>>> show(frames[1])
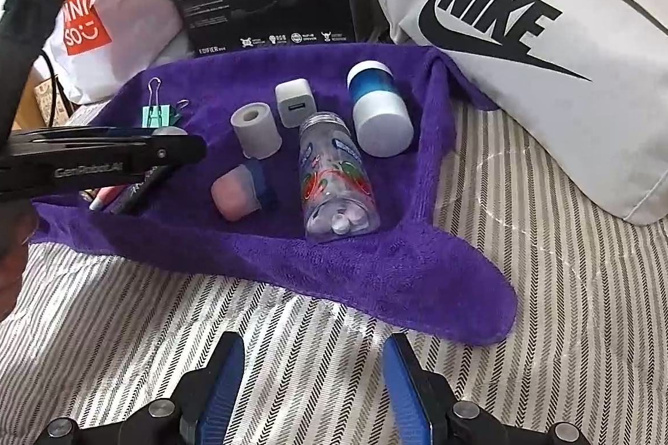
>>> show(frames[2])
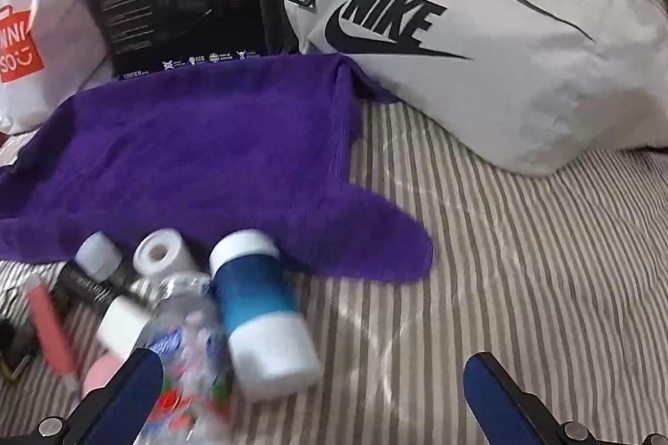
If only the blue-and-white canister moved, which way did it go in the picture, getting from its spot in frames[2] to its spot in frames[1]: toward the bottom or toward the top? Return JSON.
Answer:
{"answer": "toward the top"}
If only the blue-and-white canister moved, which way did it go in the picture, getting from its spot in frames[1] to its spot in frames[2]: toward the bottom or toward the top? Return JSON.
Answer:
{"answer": "toward the bottom"}
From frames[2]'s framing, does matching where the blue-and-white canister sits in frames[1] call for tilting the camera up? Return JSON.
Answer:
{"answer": "no"}
